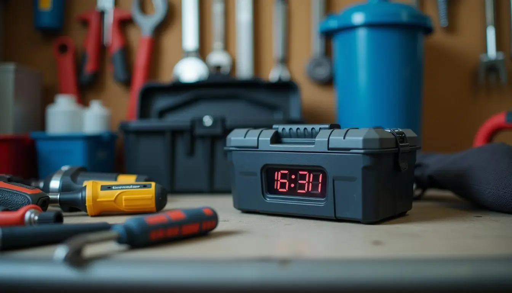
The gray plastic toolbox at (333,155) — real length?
9.4 inches
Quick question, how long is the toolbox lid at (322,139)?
9.9 inches
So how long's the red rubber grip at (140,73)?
6.7 inches
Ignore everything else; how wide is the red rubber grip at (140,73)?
1.2 inches
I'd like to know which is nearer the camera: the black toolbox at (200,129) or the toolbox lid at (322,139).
the toolbox lid
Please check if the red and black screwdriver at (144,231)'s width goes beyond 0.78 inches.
yes
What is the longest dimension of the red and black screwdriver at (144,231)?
7.4 inches
